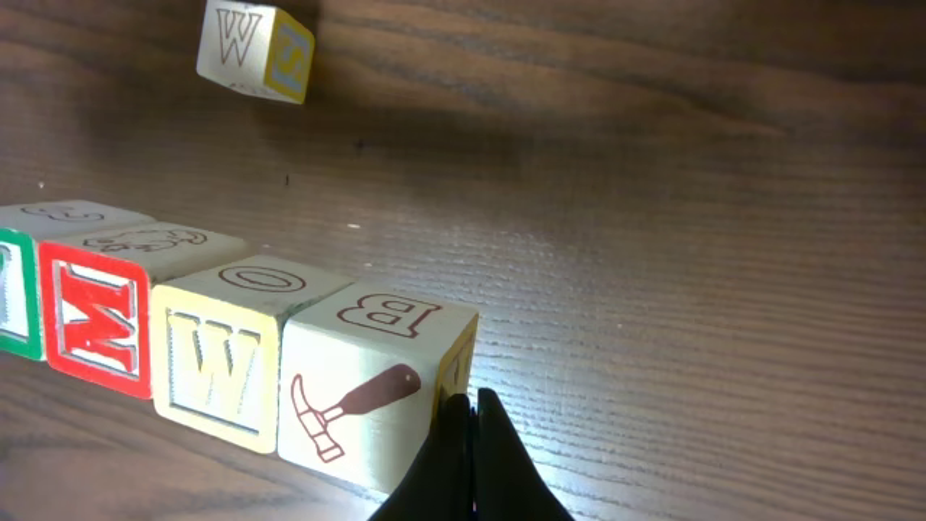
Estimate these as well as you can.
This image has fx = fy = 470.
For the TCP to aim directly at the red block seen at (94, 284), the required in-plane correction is 3.0 inches left and 1.0 inches up.
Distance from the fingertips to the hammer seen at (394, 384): 0.9 inches.
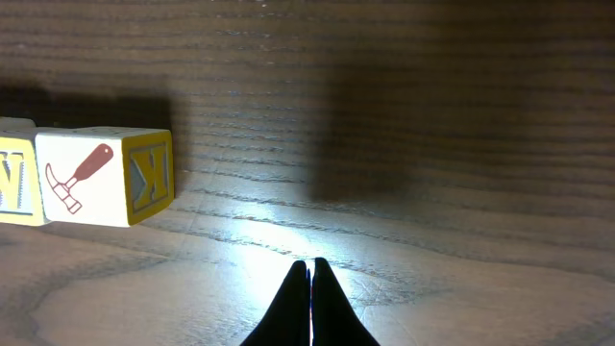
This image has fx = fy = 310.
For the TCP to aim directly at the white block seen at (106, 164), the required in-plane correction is 2.4 inches left and 1.3 inches up.
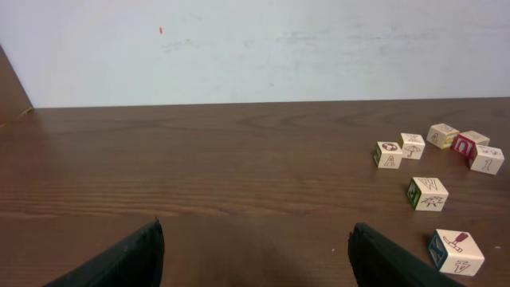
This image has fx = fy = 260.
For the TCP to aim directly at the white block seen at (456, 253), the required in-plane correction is 7.2 inches right and 4.8 inches down.
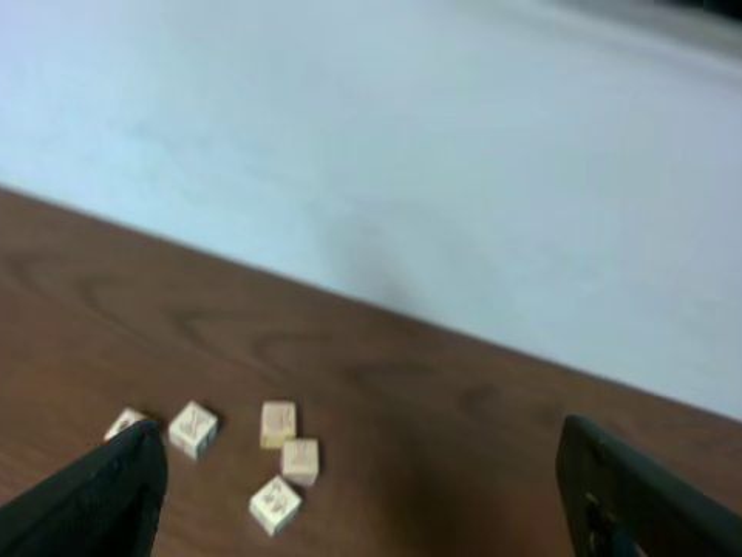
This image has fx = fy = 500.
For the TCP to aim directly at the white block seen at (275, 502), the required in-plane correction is 2.5 inches left and 10.5 inches down.
